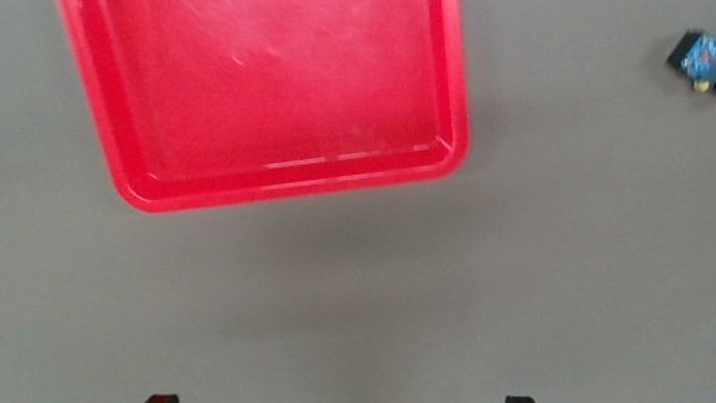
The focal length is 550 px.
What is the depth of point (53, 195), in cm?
54.2
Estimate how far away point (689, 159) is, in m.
0.540
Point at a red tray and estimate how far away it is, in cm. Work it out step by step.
Location: (263, 27)
Edges: (79, 62), (458, 13)
Apparent span = √((458 - 79)² + (62 - 13)²) = 382 px
Actual span ≈ 33.0 cm
Distance = focal length · actual span / apparent span = 550 · 33.0 / 382 = 47.5 cm
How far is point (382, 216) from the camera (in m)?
0.555
